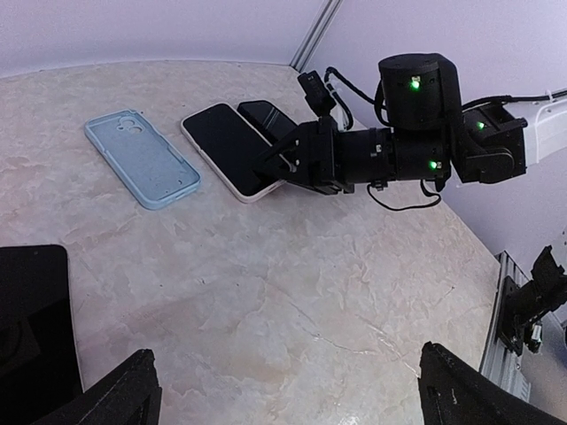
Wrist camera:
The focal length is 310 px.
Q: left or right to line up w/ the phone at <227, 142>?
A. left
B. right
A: A
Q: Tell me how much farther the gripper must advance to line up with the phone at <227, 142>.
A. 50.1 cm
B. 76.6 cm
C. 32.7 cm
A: C
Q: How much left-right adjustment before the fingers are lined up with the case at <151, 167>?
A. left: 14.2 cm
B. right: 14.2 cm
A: A
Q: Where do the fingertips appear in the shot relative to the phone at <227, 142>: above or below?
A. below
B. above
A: A
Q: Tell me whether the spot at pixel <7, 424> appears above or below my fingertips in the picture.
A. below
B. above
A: A
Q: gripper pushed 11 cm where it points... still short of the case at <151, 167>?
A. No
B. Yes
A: B
